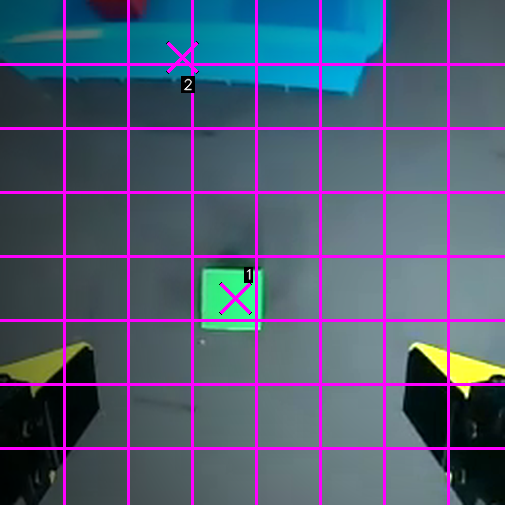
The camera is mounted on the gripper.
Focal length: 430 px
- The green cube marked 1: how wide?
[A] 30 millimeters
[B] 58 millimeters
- A
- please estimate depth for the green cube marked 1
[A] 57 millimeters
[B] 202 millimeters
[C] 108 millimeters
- B
